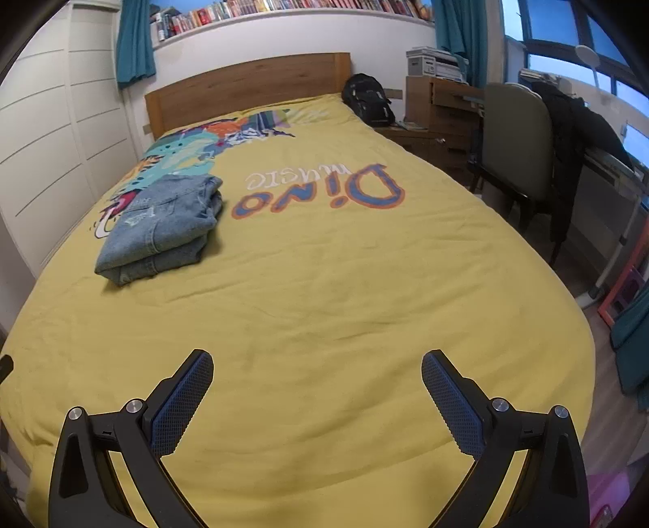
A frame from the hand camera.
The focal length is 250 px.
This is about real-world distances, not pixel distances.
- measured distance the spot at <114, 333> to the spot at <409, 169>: 74.2 cm
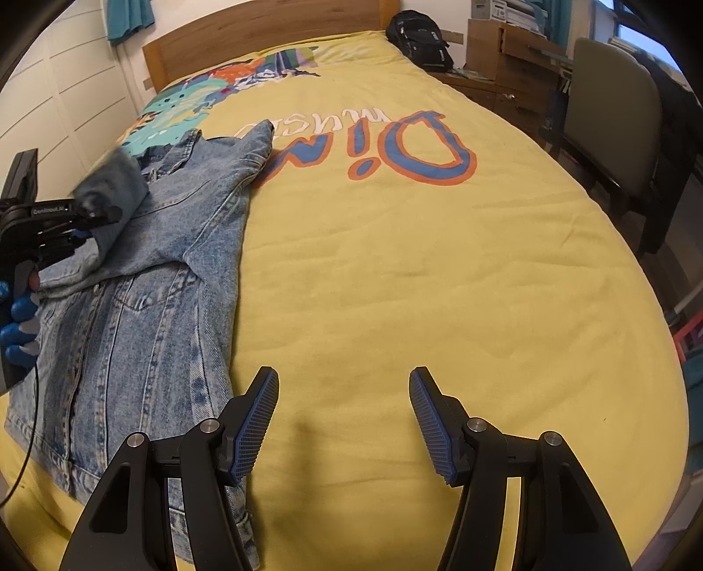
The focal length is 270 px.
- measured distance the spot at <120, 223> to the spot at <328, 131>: 31.0 cm
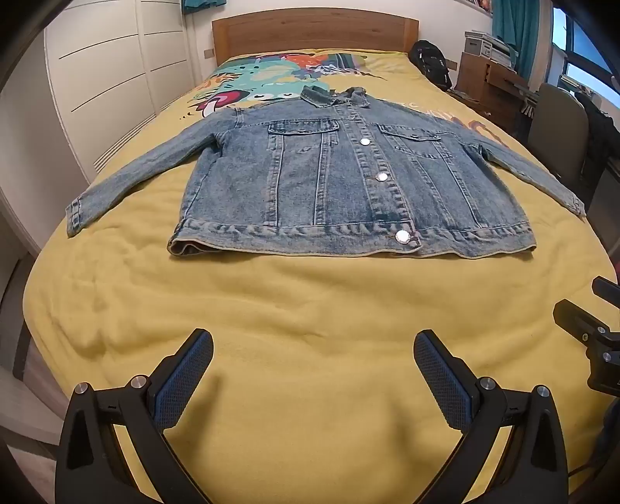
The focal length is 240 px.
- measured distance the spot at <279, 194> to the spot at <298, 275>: 12.0 cm
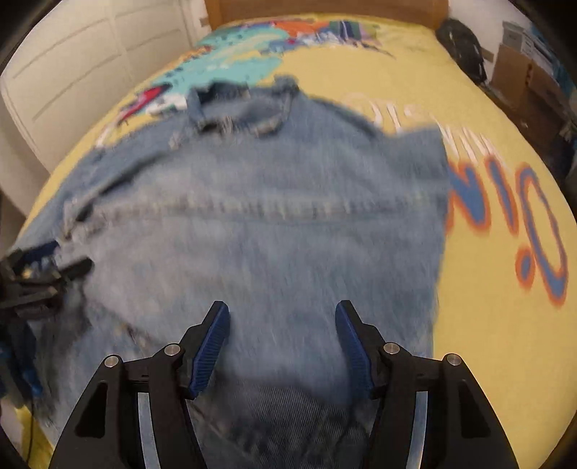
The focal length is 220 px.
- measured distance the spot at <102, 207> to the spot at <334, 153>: 25.6 cm
